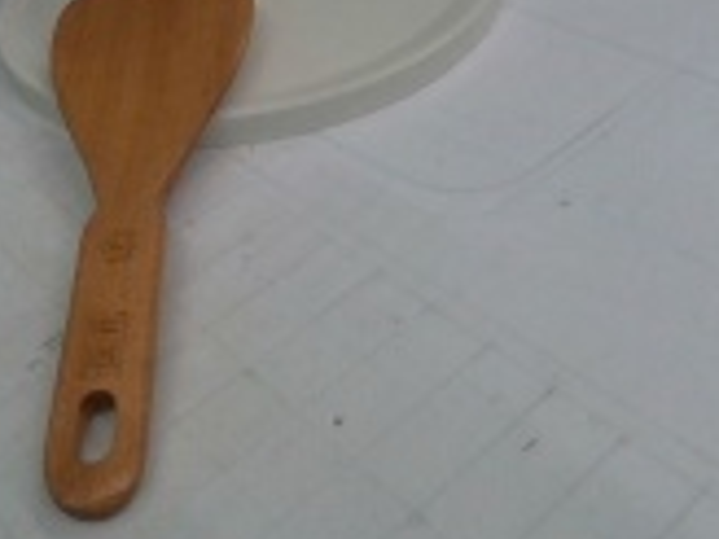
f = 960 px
Input: Along the optical axis, what's the offset from point (x=664, y=322) to point (x=624, y=63)? Use centimeters.
Output: 7.9 cm behind.
Input: If I'm looking through this camera, how far away is point (x=85, y=313)? Use centimeters.
Output: Somewhere near 24.7 cm.
Input: Compute the depth of point (x=379, y=484) in camera coordinates. Use centimeters.
Output: The camera is 22.2 cm from point (x=379, y=484).
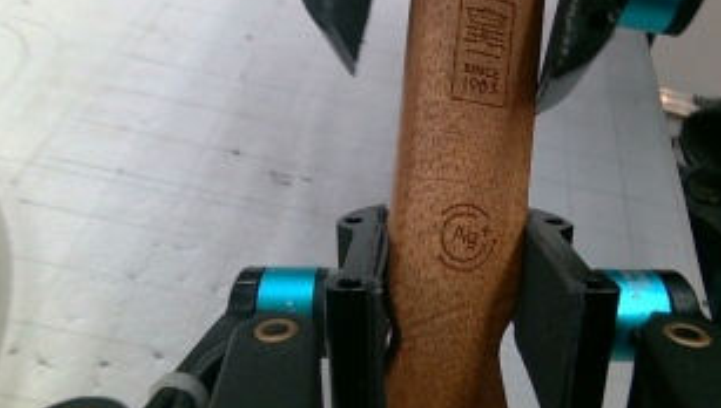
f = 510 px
Input: Along the optical axis, what's the offset from point (x=163, y=348) to point (x=625, y=41)? Use centimeters.
Output: 11.7 cm behind.
Input: If I'm looking through this camera, how far away is point (x=637, y=310)? Use centimeters.
Output: Somewhere near 7.1 cm.
Input: Compute the depth of point (x=649, y=371) in camera coordinates. Use centimeters.
Output: The camera is 6.2 cm from point (x=649, y=371).
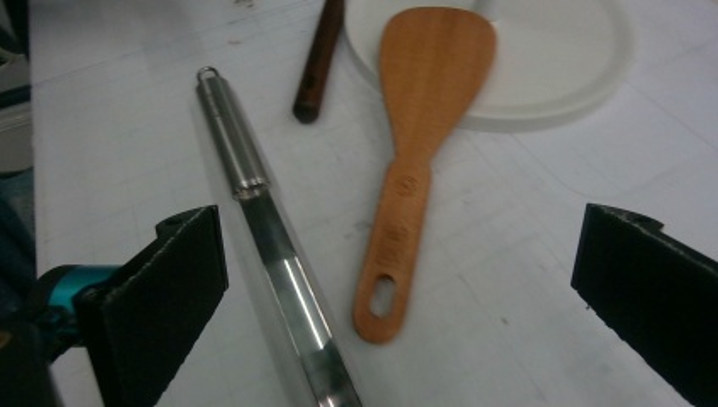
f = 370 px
Input: If I'm looking through this camera, how far away is point (x=507, y=262)? Use centimeters.
Output: Somewhere near 18.4 cm.
Input: Compute the depth of point (x=254, y=287) in camera coordinates. Use centimeters.
Output: The camera is 18.2 cm from point (x=254, y=287).
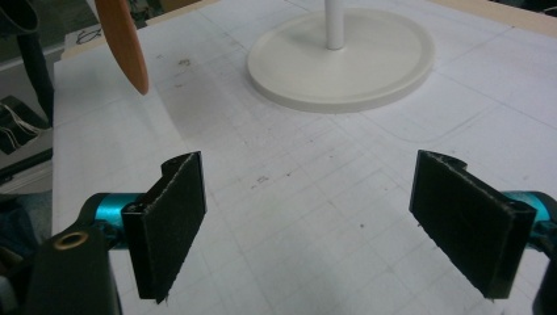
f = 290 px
Input: If I'm looking through this camera, how far away is point (x=97, y=68)? Use centimeters.
Output: Somewhere near 40.9 cm.
Input: Compute the depth of point (x=205, y=256) in camera coordinates. Use centimeters.
Output: The camera is 19.1 cm from point (x=205, y=256).
